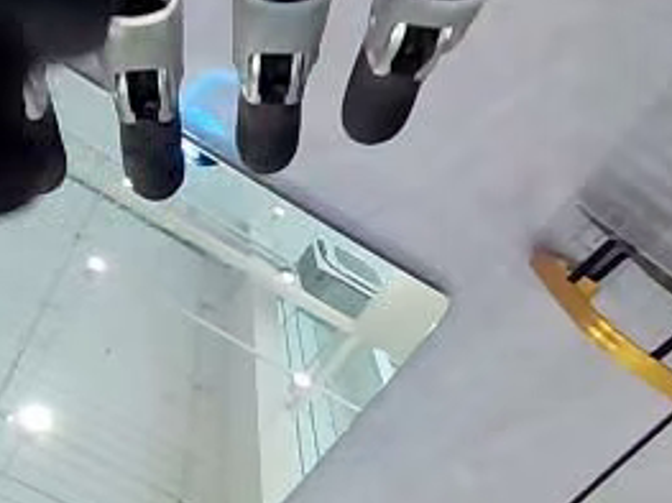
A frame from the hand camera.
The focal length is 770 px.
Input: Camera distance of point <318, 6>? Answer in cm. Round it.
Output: about 16 cm
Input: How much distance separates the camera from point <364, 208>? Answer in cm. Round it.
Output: about 75 cm
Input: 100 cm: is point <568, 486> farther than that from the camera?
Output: no
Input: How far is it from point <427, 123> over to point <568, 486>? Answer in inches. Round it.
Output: about 16 in
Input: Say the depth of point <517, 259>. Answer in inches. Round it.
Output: about 31 in
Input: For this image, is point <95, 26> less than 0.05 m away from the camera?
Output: no
